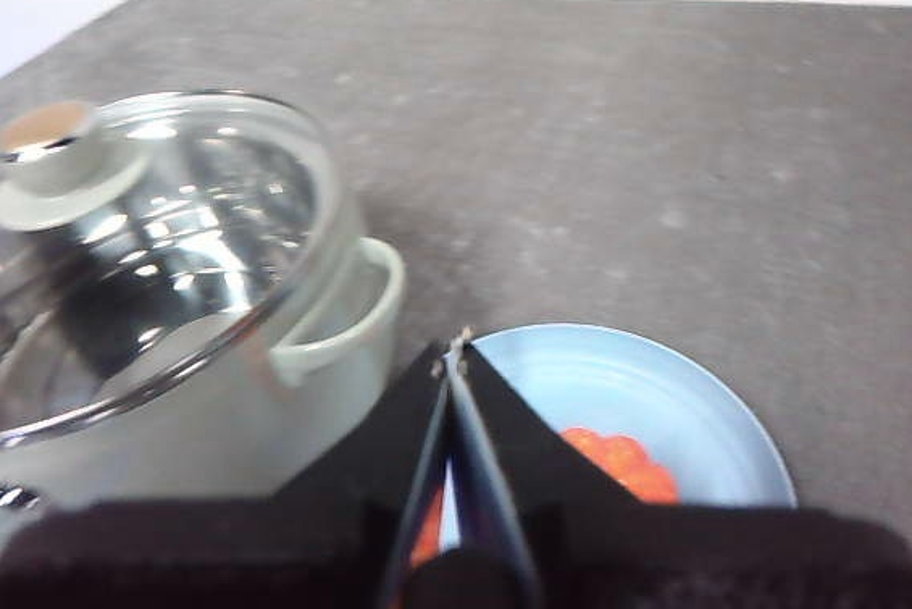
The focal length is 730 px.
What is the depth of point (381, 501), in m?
0.077
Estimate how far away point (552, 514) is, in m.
0.064
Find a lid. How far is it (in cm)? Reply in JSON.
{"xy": [123, 222], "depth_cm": 43.4}
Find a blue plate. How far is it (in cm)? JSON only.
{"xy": [607, 382], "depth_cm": 39.4}
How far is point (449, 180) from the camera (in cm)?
56.7
